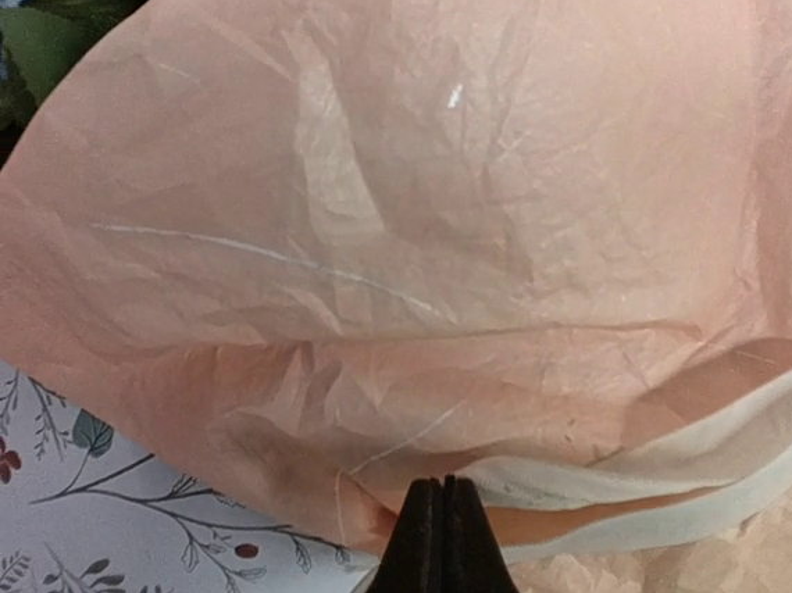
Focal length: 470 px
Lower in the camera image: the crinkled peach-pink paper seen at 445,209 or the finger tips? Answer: the finger tips
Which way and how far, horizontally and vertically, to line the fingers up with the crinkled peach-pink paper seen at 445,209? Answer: right 0.0cm, then up 5.8cm
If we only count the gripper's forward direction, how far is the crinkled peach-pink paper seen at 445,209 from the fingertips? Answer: around 1.9cm
